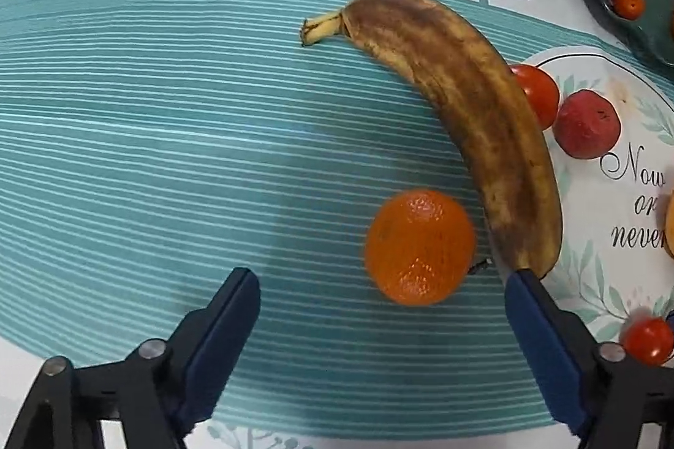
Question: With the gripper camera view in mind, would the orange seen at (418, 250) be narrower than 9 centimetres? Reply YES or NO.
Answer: YES.

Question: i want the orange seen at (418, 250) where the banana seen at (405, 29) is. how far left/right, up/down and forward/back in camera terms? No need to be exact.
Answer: Left 0 centimetres; up 8 centimetres; forward 2 centimetres.

